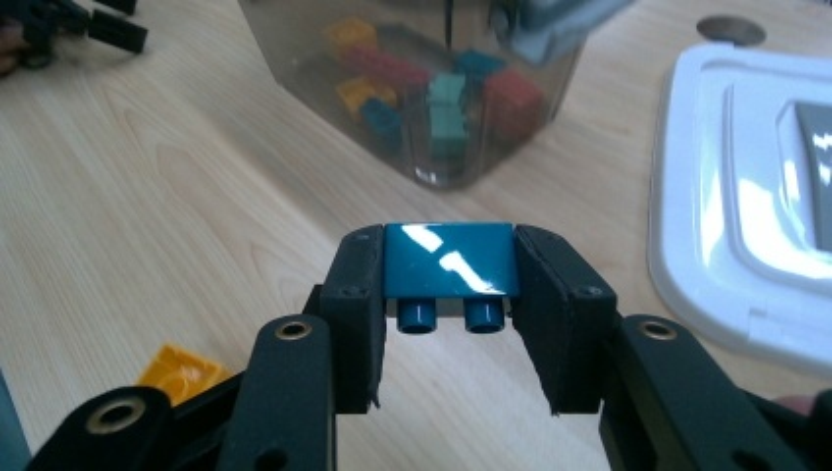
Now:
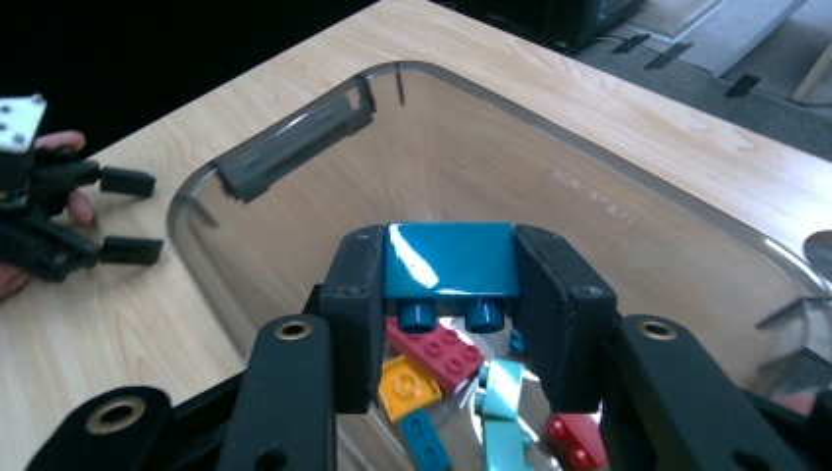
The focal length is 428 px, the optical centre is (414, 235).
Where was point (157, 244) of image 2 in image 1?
[142, 31]
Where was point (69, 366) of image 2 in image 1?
[60, 118]
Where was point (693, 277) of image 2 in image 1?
out of view
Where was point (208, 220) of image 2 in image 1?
out of view
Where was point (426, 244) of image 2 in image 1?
moved
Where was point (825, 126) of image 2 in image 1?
hidden
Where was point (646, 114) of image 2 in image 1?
out of view
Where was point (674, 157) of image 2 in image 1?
out of view
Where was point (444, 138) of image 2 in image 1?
out of view
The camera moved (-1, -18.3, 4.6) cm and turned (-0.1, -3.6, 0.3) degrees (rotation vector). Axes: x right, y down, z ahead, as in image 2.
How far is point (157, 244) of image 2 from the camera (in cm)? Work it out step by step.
In image 1: (142, 31)
Lens distortion: small
Corrected for the turn = (142, 31) rotated by (0.1, 3.6, -0.3) degrees = (177, 39)
Parallax in y = 39 - 244 = -205 px
Pixels from centre = 39 - 235 = -196 px
Depth = (focal length * move down - pixels from centre * move ahead) / parallax = (428 * (-18.3) - (-196) * 4.6) / (-205) = (-7832.4 - (-901.6)) / (-205) = -6930.8 / (-205) = 33.8 cm
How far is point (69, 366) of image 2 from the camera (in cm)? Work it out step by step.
In image 1: (60, 118)
Lens distortion: small
Corrected for the turn = (60, 118) rotated by (0.1, 3.6, -0.3) degrees = (102, 124)
Parallax in y = 124 - 366 = -242 px
Pixels from centre = 124 - 235 = -111 px
Depth = (focal length * move down - pixels from centre * move ahead) / parallax = (428 * (-18.3) - (-111) * 4.6) / (-242) = (-7832.4 - (-510.6)) / (-242) = -7321.8 / (-242) = 30.3 cm
